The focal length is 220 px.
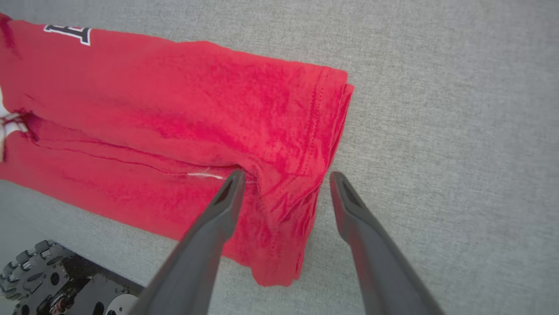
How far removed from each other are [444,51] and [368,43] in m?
0.05

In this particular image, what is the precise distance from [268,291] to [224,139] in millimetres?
112

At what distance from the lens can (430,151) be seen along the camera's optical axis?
0.450 ft

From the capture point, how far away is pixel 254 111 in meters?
0.15

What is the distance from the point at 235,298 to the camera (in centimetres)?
15.5

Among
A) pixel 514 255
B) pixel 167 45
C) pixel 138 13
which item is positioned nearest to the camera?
pixel 514 255

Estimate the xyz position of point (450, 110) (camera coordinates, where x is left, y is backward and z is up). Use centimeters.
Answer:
(-11.5, -13.9, 3.1)

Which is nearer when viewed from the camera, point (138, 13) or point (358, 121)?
point (358, 121)

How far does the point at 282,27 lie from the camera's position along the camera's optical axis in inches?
6.53

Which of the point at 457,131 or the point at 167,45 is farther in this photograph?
the point at 167,45

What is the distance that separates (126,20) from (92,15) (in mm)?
46

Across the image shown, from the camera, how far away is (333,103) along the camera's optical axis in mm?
131

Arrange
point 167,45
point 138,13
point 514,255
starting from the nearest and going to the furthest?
point 514,255, point 167,45, point 138,13

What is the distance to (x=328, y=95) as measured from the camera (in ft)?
0.43

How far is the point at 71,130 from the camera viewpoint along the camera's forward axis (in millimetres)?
188

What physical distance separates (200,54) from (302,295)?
0.608 feet

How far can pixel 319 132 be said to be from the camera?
5.28 inches

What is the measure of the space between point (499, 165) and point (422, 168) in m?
0.05

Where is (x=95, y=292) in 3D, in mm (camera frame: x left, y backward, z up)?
(354, -397, -265)

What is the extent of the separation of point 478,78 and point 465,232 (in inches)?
4.06

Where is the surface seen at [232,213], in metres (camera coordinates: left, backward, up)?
(0.018, -0.086, -0.023)

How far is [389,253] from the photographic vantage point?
64mm

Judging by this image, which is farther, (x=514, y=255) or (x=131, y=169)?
(x=131, y=169)
